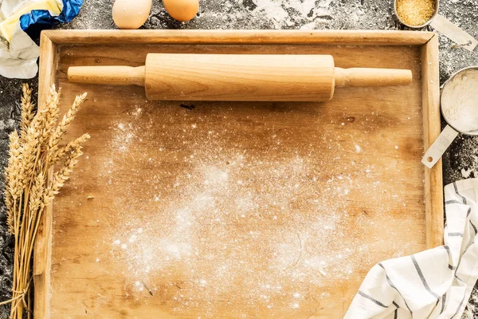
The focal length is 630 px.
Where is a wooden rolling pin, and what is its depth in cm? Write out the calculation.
Location: (240, 77)
Edge pixels: (68, 75), (409, 77)
Apparent span = √((409 − 68)² + (77 − 75)²) = 341 px
Real span ≈ 40.8 cm
Distance from the camera = focal length × real span ÷ apparent span = 630 × 40.8 ÷ 341 = 75.4 cm
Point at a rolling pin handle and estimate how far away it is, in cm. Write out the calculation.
Location: (107, 75)
Edge pixels: (68, 74), (144, 76)
Apparent span = √((144 − 68)² + (76 − 74)²) = 76 px
Real span ≈ 9.2 cm
Distance from the camera = focal length × real span ÷ apparent span = 630 × 9.2 ÷ 76 = 76.3 cm
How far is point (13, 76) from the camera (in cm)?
83.8
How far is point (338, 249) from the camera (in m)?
0.800
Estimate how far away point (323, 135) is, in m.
0.806
